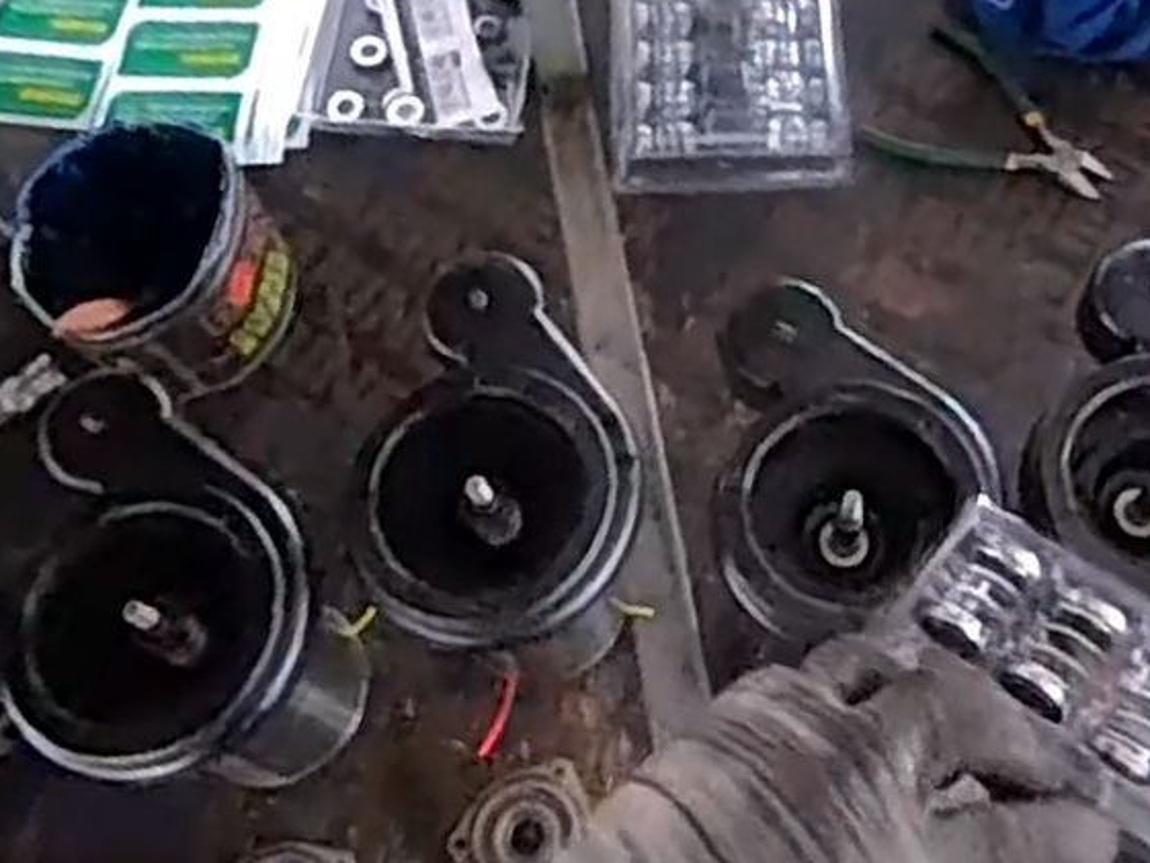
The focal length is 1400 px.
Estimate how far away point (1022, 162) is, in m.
0.867
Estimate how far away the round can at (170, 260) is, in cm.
77.5
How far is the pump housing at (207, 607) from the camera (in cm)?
64.7
